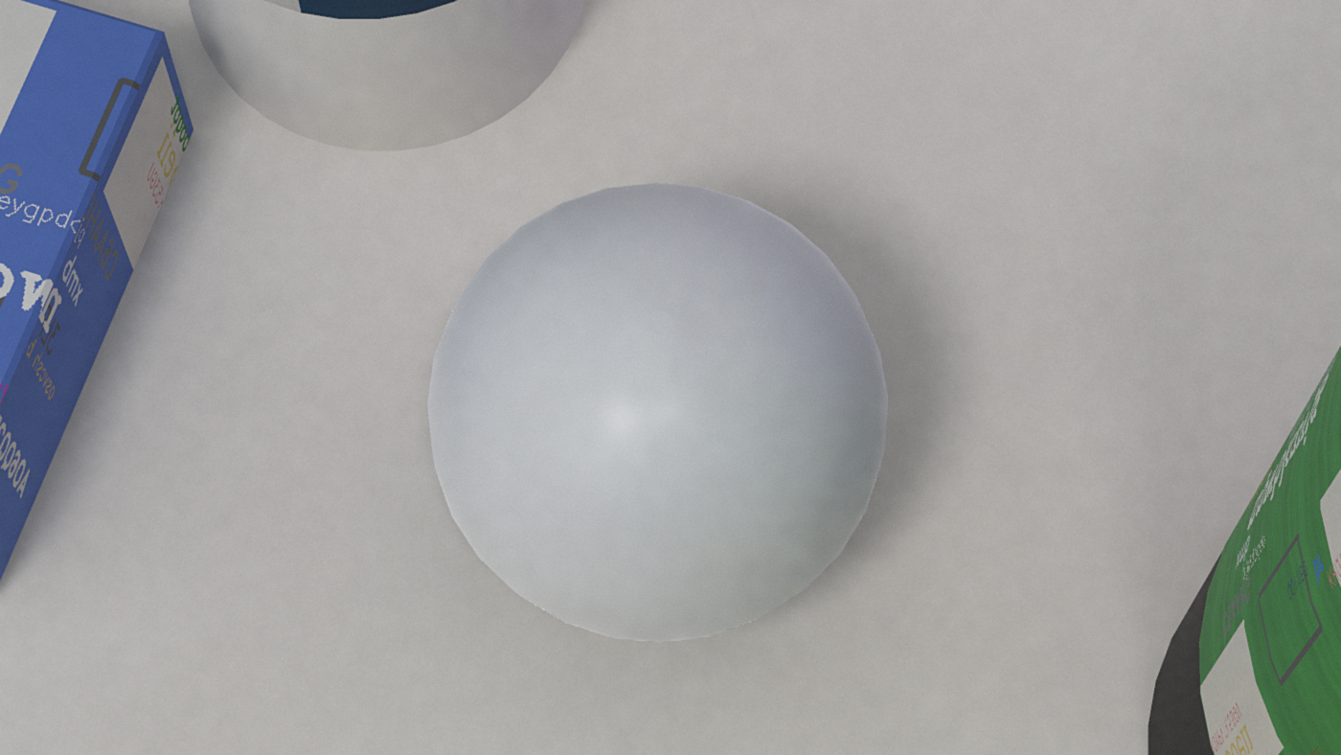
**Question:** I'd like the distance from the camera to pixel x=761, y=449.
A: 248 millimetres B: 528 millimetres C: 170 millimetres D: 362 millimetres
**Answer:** D

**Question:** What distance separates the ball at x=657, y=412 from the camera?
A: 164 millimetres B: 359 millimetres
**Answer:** B

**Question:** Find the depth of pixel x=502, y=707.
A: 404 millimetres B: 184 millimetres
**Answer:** A

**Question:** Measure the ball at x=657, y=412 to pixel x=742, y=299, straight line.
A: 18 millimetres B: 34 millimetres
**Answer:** A

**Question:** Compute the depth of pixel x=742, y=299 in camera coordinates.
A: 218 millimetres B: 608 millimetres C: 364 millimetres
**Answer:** C

